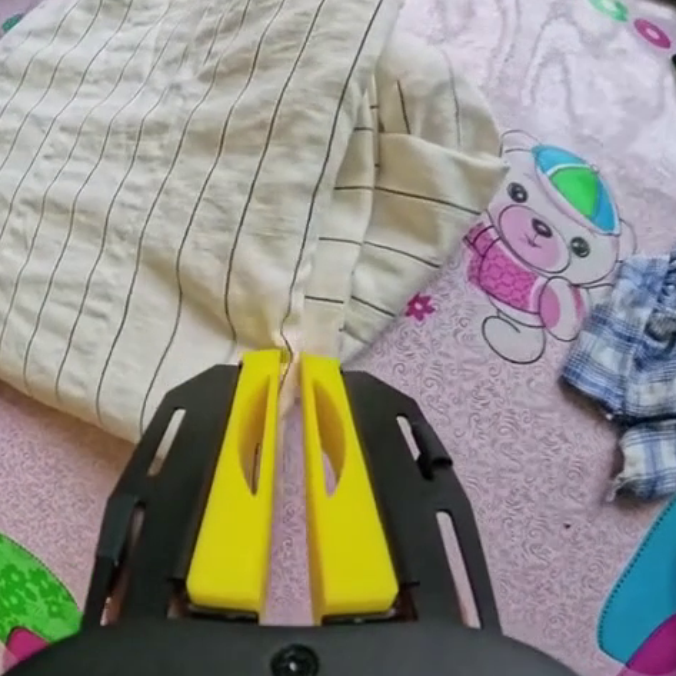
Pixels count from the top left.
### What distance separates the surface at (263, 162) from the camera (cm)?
About 19.4 centimetres from the camera.

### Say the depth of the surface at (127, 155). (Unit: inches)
Roughly 8.7 inches.

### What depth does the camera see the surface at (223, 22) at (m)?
Roughly 0.214 metres.

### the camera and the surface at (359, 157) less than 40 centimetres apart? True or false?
True

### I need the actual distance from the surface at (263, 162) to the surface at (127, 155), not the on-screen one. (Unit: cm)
That's roughly 10.4 centimetres.

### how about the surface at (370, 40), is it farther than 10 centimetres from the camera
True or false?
True

